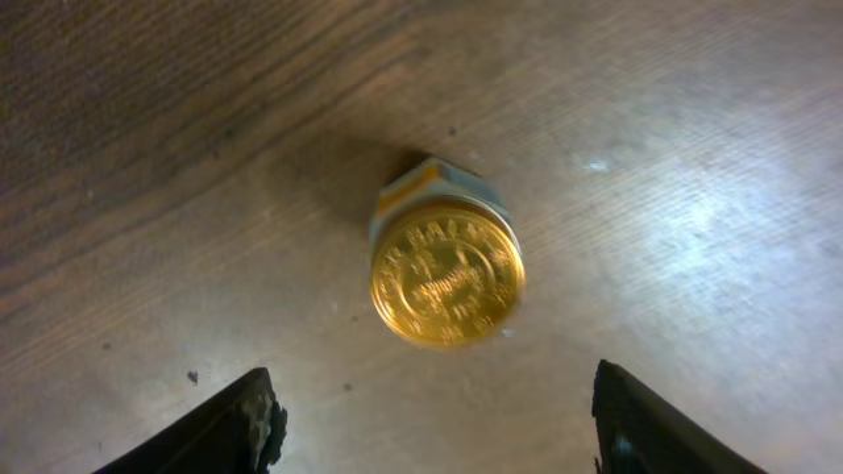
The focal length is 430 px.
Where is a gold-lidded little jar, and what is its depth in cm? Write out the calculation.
Pixel: (445, 252)
Opposite edges: (373, 252), (519, 252)
Size in pixels = 519 - 373 = 146 px
Real size ≈ 3.6 cm
Depth = focal length · real size / size in pixels = 430 · 3.6 / 146 = 10.6 cm
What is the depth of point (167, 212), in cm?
15.5
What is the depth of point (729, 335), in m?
0.173
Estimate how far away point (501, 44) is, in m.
0.133
